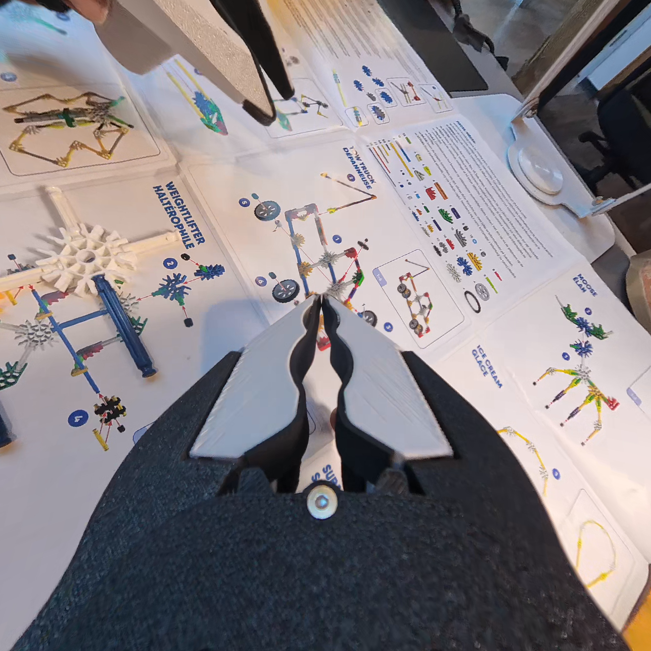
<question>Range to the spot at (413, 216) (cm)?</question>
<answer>Roughly 22.4 centimetres.</answer>
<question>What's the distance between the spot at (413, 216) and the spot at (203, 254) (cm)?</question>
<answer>approx 16.5 centimetres</answer>
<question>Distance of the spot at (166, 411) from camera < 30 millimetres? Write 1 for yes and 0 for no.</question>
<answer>0</answer>
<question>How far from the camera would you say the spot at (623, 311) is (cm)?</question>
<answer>Around 24.5 centimetres.</answer>
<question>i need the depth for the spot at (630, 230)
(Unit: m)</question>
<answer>1.917 metres.</answer>
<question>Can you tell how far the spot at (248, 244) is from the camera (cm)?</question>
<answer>16.8 centimetres or so.</answer>
